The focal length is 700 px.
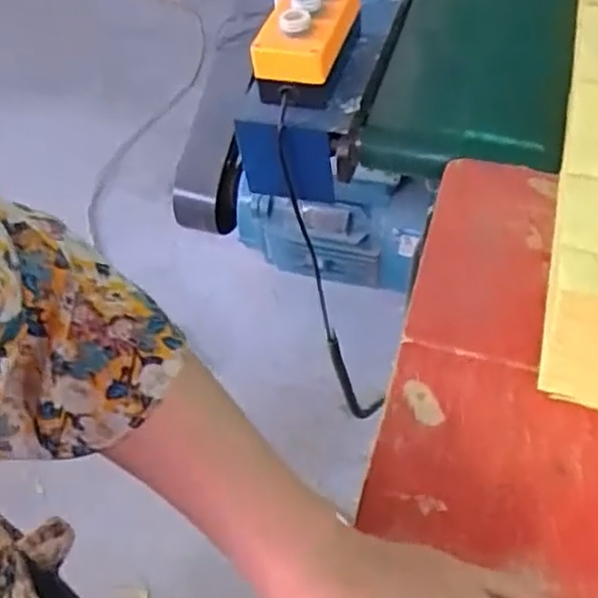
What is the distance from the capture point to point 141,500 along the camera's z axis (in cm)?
130.4

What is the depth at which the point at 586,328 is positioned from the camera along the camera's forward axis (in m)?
0.443

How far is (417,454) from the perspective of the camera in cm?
48.8

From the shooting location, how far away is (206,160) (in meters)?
1.720

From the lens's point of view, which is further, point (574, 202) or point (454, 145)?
point (454, 145)

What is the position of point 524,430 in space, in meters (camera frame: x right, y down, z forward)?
(0.159, 0.091, 0.494)

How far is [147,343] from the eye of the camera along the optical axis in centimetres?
38.0

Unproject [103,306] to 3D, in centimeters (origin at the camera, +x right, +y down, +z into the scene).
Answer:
(-10.0, 0.3, 37.3)

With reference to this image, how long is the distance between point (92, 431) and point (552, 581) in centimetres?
28.3

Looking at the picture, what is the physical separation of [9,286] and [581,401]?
38.3 cm

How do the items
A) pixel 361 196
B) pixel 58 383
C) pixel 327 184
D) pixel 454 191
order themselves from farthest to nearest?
pixel 361 196 → pixel 327 184 → pixel 454 191 → pixel 58 383

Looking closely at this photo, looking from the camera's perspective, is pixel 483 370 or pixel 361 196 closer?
pixel 483 370

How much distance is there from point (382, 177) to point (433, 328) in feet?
2.302

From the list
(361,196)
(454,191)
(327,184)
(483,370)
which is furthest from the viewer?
(361,196)

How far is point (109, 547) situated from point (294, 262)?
1.941 feet

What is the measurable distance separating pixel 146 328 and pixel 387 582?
18.1 centimetres

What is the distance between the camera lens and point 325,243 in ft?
4.363

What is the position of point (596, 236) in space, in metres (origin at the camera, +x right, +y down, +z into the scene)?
(0.197, -0.042, 0.452)

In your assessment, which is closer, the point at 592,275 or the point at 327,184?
the point at 592,275

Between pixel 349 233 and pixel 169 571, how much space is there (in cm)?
68.1

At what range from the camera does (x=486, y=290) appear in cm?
56.8

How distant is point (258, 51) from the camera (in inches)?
25.47

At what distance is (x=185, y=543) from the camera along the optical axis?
1329 millimetres
